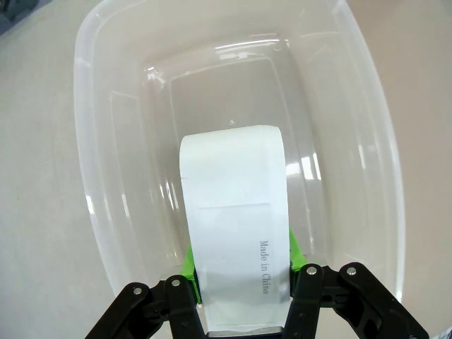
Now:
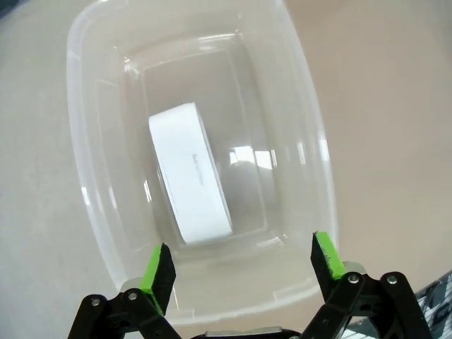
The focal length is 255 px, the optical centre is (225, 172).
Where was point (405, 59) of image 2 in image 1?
out of view
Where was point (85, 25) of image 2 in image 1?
[97, 23]
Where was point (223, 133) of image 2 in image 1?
hidden
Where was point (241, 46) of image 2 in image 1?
[289, 56]
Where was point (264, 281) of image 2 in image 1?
hidden
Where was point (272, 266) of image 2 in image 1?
hidden
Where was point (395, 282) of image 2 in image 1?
on the gripper
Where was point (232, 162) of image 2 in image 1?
hidden
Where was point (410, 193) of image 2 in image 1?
out of view
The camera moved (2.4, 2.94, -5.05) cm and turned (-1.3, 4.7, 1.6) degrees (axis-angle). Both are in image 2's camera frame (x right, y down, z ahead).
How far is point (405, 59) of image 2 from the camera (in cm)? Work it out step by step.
Match in image 1: out of view, so can't triangulate
Estimated depth ≈ 30.4 cm
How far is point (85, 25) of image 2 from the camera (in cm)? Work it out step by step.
Match in image 1: (97, 23)
Lens distortion: too large to triangulate
Estimated depth ≈ 19.6 cm
